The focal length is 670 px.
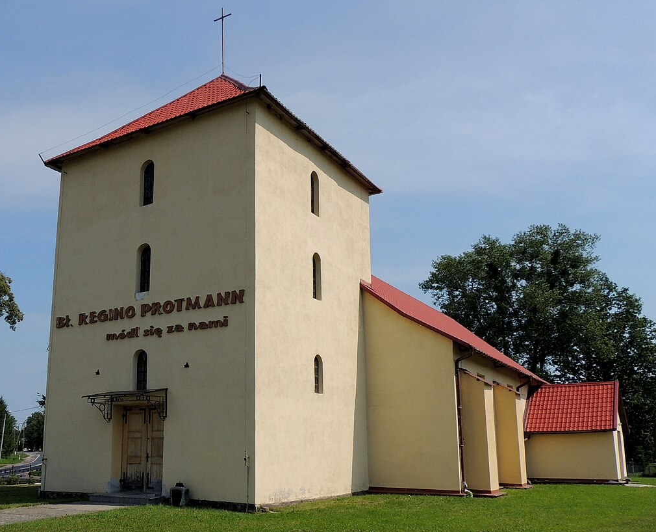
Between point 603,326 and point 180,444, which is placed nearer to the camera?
point 180,444

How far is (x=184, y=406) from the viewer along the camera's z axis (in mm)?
17109

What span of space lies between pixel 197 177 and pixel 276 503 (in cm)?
891

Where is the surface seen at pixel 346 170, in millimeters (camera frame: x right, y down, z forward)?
(636, -3282, 22997)

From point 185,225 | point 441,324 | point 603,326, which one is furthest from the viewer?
point 603,326

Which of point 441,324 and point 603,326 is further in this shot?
point 603,326

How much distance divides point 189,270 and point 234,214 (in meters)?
1.96

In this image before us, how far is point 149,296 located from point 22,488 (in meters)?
9.66

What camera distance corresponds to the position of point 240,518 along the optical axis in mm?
14190

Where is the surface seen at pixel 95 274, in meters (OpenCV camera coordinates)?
(-6.92, 0.26, 19.68)

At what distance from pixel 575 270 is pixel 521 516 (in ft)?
117

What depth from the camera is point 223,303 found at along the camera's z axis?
17101 mm

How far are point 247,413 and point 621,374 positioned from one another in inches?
1464

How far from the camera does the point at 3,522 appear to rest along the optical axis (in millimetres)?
13610

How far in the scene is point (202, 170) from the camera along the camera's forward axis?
728 inches

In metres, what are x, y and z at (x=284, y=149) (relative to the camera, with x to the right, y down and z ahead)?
(-1.27, -3.38, 19.30)

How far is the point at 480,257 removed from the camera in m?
48.6

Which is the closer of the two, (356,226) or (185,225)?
(185,225)

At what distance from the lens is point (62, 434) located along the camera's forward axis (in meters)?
19.0

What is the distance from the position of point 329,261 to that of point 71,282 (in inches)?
310

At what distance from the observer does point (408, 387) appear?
2067 cm

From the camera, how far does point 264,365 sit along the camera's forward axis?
54.5ft

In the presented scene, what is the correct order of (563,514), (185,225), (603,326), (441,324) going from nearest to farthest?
(563,514), (185,225), (441,324), (603,326)
